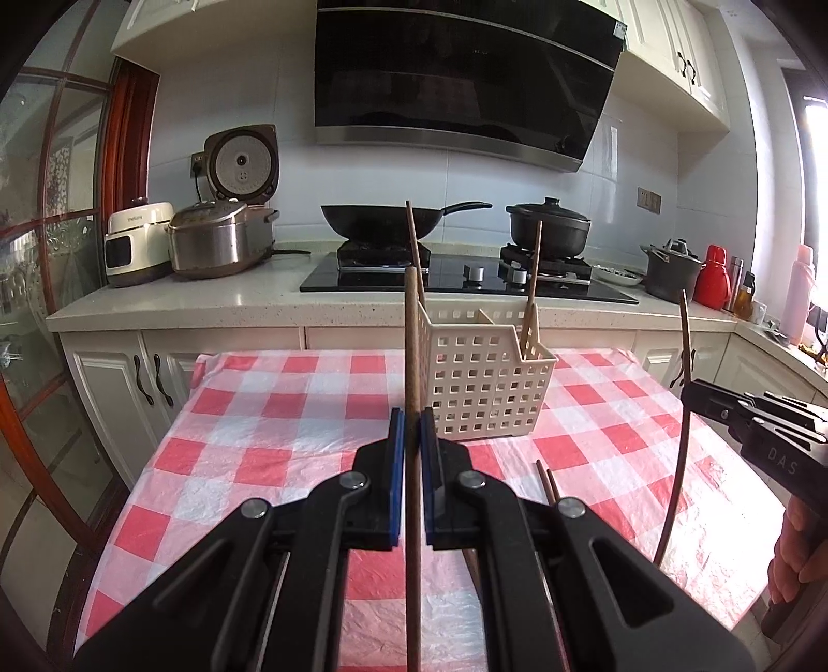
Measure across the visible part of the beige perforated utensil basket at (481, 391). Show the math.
Actual size: about 14.3 cm
Edges: (486, 313), (491, 436)
Size in the image = sqrt((491 - 486)^2 + (436 - 313)^2) = 123 px
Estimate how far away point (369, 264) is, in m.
0.719
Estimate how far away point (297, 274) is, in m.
0.702
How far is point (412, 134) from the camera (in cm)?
83.6
